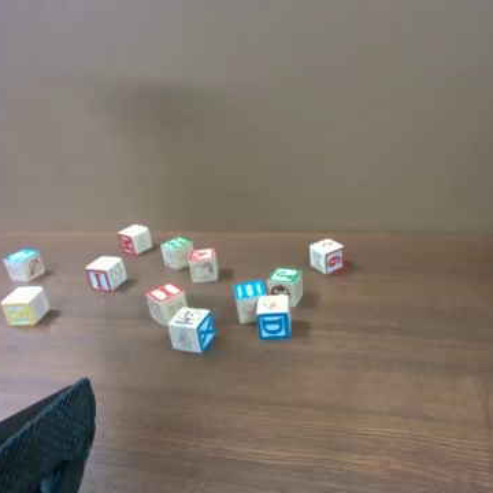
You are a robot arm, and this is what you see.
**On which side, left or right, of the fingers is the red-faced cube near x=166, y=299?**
left

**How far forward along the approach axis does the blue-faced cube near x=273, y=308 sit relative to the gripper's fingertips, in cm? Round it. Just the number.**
28

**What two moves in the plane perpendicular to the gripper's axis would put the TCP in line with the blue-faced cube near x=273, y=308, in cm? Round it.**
4 to the left / 15 down

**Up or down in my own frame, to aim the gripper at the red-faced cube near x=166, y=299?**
down

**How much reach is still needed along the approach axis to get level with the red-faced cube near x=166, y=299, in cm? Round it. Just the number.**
30

